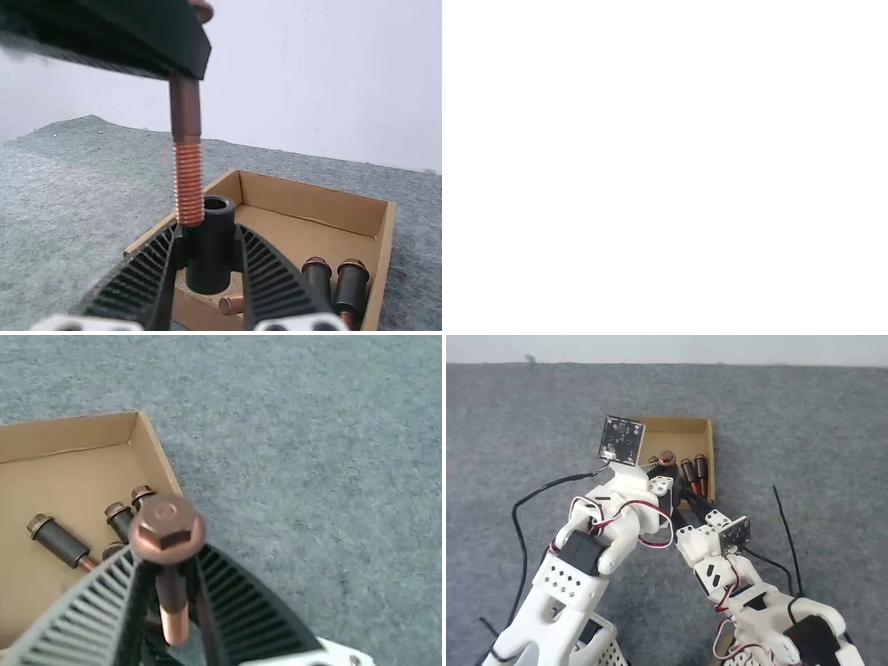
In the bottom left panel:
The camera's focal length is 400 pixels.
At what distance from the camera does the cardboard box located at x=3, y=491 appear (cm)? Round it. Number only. 28
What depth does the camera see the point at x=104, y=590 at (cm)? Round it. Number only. 10
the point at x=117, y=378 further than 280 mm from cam Yes.
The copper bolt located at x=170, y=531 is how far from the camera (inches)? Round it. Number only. 4
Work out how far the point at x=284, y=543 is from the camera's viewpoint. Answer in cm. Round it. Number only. 33
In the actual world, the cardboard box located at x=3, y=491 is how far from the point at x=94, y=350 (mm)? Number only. 176
